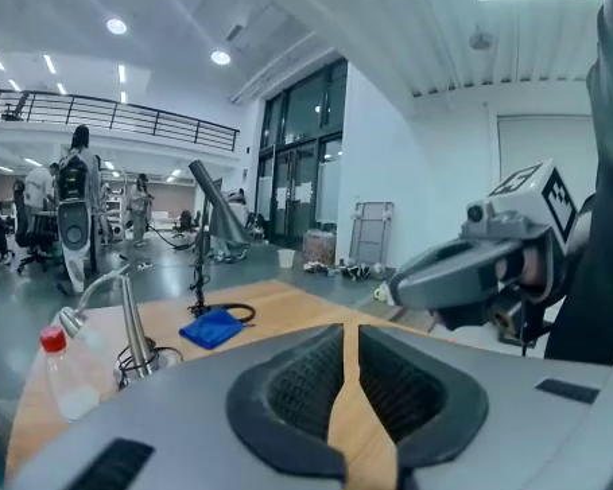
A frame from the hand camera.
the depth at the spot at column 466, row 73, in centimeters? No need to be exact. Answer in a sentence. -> Measured from the camera, the spot at column 466, row 73 is 140 cm away.
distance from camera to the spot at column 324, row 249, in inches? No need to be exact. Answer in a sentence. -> The range from the camera to the spot at column 324, row 249 is 138 in.
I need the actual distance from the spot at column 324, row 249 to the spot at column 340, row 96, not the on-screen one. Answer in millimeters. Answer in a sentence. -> The distance from the spot at column 324, row 249 to the spot at column 340, row 96 is 3255 mm.
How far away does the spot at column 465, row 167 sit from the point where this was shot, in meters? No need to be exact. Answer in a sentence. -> In this image, the depth of the spot at column 465, row 167 is roughly 1.86 m.
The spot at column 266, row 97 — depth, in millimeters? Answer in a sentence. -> From the viewpoint of this photo, the spot at column 266, row 97 is 5411 mm away.
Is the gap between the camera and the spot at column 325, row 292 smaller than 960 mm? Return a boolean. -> false
